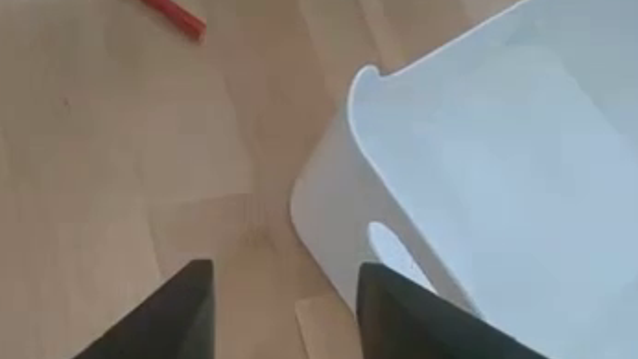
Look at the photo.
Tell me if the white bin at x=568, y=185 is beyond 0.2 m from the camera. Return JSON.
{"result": true}

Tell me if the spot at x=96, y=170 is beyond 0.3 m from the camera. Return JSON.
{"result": false}

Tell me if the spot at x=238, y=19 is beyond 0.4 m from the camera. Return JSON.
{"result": false}

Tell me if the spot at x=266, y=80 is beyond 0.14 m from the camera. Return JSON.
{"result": true}

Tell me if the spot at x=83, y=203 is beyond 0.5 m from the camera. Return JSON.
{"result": false}

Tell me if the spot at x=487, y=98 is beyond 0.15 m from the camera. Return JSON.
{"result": true}

